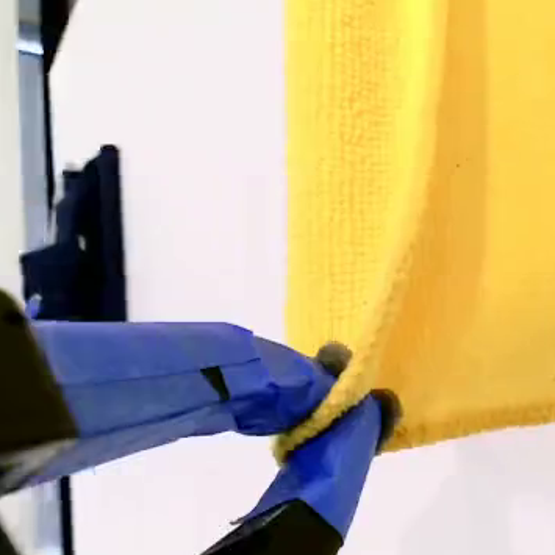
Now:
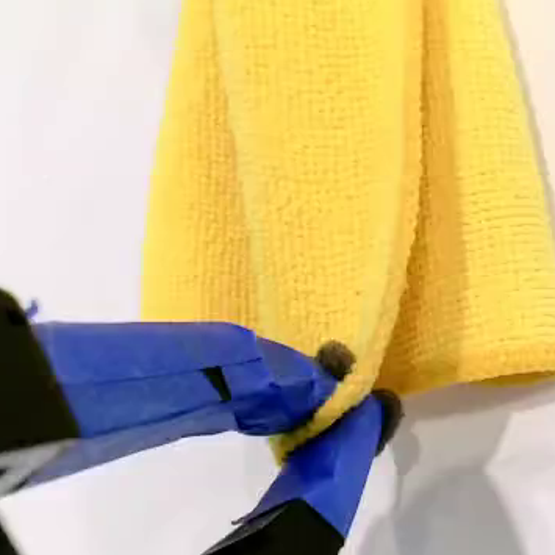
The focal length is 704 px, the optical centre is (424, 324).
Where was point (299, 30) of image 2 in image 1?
out of view
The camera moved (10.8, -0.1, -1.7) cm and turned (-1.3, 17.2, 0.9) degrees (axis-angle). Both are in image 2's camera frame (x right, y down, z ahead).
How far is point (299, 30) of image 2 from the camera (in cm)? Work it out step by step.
Match in image 1: out of view, so can't triangulate
Estimated depth ≈ 16.3 cm
